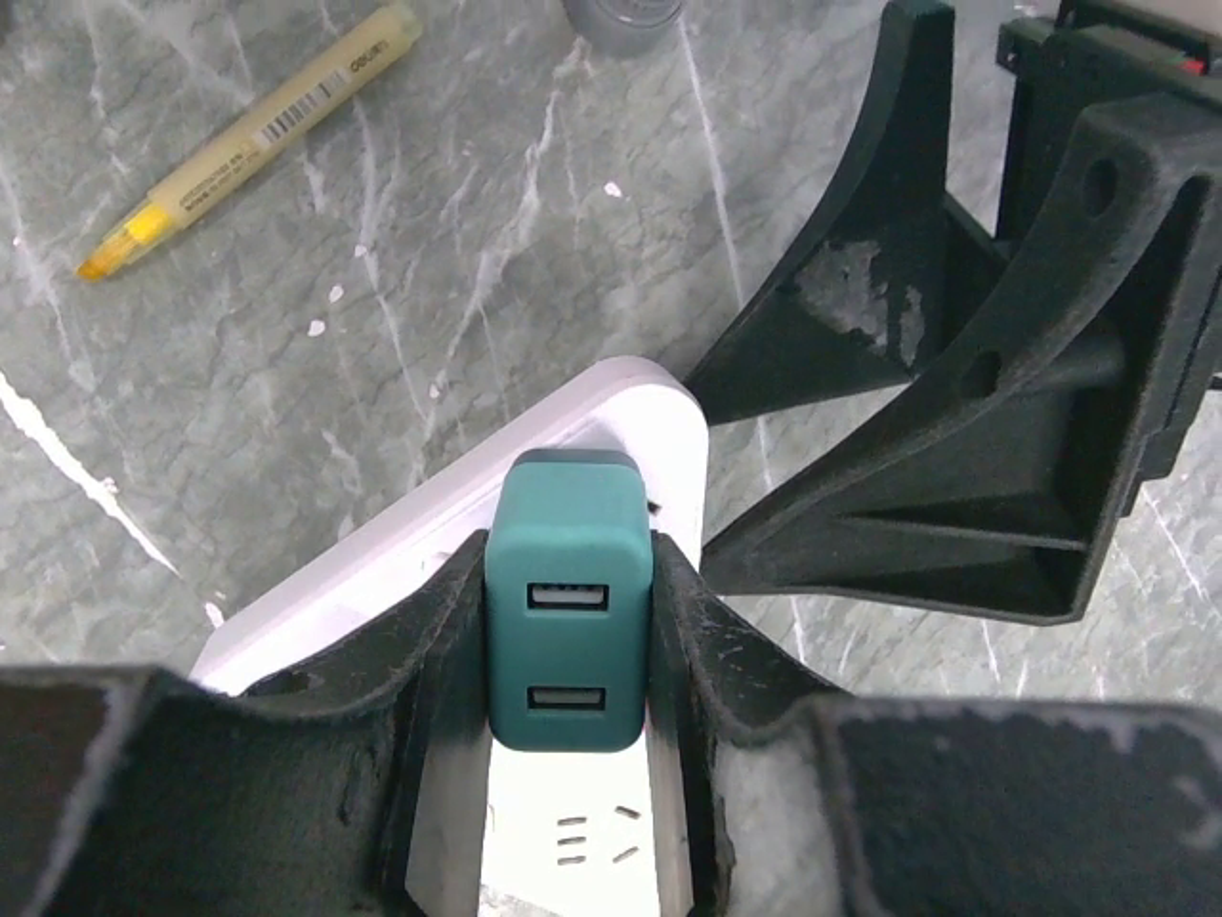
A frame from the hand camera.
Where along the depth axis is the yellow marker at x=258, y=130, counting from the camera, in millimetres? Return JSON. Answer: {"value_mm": 183}
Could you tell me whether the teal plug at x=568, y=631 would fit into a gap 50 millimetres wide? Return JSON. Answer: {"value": true}
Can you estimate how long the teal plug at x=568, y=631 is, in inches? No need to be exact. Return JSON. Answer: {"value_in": 2}
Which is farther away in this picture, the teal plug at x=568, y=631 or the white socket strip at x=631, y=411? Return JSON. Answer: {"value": "white socket strip"}
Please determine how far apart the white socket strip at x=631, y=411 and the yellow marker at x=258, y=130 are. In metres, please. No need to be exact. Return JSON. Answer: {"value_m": 0.12}
